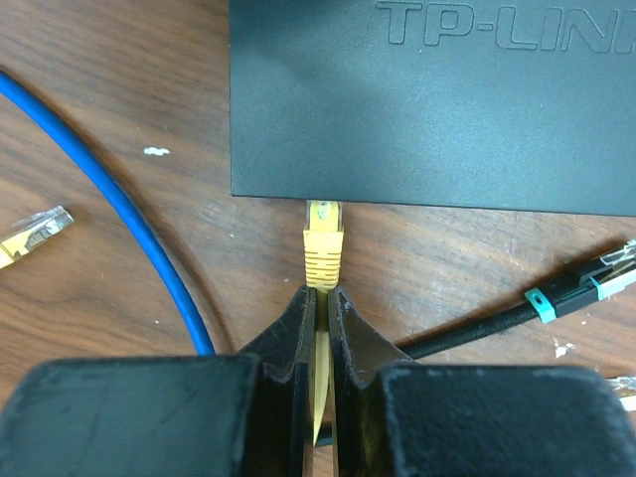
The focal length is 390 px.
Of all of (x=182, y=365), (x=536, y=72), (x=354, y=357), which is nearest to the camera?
(x=182, y=365)

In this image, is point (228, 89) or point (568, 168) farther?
point (228, 89)

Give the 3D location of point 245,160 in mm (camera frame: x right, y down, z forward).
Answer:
(-22, -24, 110)

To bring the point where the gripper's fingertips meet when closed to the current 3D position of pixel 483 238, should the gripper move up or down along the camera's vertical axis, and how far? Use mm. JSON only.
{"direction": "up", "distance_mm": 20}

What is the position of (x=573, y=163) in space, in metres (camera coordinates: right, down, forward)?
(0.069, -0.023, 0.107)

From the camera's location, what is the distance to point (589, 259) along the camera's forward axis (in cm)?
14.1

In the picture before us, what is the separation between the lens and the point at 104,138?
0.140 meters

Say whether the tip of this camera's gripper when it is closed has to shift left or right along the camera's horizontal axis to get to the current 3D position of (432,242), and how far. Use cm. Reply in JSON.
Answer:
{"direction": "right", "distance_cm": 4.1}

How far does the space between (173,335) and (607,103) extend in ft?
0.548

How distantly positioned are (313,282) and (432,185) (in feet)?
0.168

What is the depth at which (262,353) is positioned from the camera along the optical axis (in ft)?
0.272

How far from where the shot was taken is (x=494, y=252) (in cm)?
14.4

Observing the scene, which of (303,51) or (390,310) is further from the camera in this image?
(390,310)

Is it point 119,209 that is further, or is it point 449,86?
point 119,209

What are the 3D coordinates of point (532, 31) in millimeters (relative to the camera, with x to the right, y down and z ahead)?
(54, -55, 100)

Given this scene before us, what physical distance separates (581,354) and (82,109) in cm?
21.0

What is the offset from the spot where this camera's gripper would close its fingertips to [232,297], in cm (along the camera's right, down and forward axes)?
(-3.6, 0.3, 0.5)

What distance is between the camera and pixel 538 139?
106mm

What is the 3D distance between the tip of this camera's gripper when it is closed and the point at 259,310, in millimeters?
27

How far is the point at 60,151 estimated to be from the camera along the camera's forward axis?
0.142 metres

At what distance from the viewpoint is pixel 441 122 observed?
0.105m

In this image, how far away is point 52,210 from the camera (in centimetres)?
14.8

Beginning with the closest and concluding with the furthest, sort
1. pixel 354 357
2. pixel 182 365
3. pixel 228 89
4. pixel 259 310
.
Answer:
1. pixel 182 365
2. pixel 354 357
3. pixel 228 89
4. pixel 259 310

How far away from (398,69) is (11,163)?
5.66 inches

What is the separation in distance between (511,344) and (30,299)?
0.642 ft

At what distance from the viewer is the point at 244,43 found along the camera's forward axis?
101mm

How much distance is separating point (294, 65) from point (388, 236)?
0.069 metres
